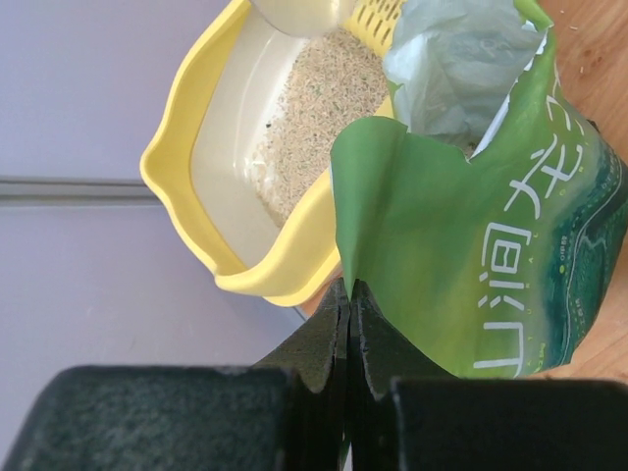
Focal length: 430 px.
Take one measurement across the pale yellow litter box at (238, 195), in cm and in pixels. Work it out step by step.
True size ≈ 28.5 cm
Edge pixels: (207, 29), (258, 295)
Size in the image = √((258 − 207)² + (295 − 29)²) = 271 px
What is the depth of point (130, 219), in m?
0.640
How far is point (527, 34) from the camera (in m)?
0.168
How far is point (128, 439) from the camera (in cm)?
3.0
